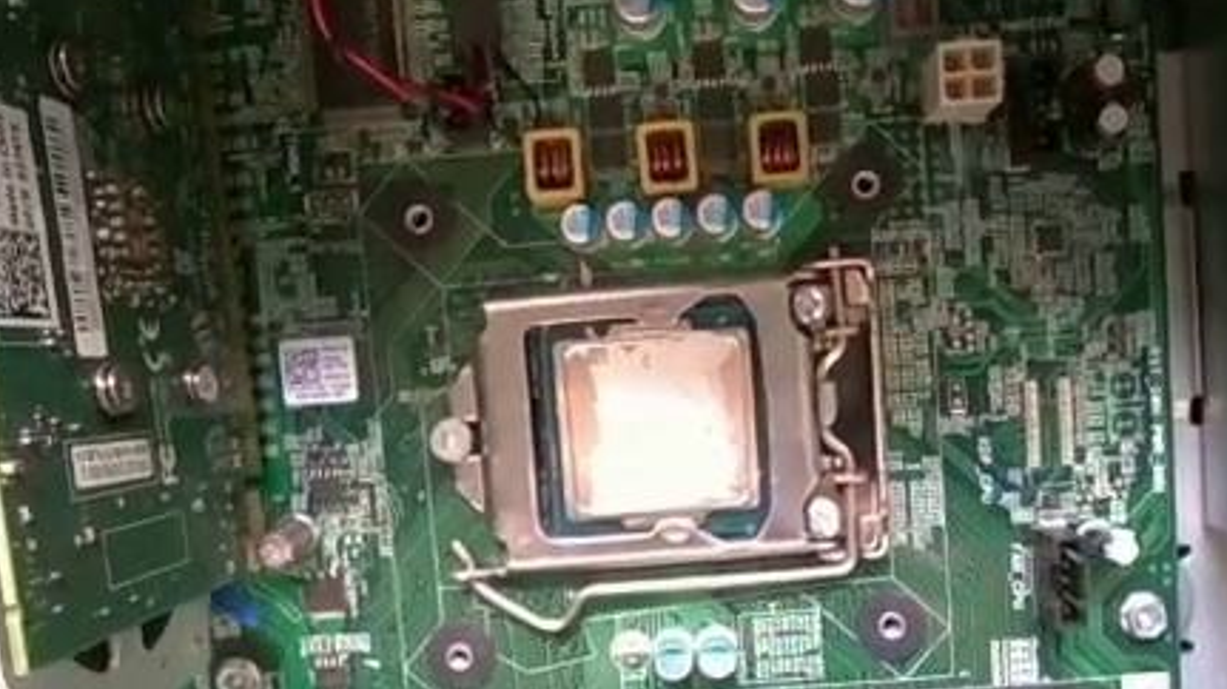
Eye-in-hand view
Imagine looking back at the camera from the far side of the scene. Would the processor socket at (639, 431) be on your left or right compared to the white connector at (966, 75)?
Right
If a vertical line swept across the image from left to right, which would it hit last: the white connector at (966, 75) or the processor socket at (639, 431)?
The white connector
With y measured upward from the image's bottom edge, is the y of the processor socket at (639, 431) greater than the y of the white connector at (966, 75)?
No
